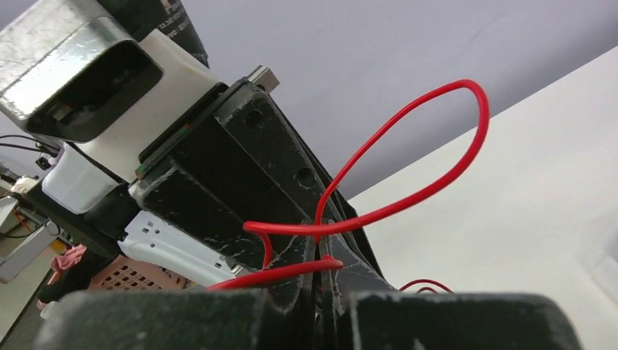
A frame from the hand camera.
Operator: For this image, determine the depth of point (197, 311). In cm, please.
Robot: About 3.3 centimetres.
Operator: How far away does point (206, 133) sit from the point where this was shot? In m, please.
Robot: About 0.147 metres.
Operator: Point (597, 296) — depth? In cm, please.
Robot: About 36.9 centimetres.
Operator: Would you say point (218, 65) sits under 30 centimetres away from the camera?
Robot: No.
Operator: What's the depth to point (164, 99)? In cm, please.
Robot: About 14.5 centimetres.
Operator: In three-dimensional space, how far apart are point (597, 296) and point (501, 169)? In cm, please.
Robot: About 24.4 centimetres.
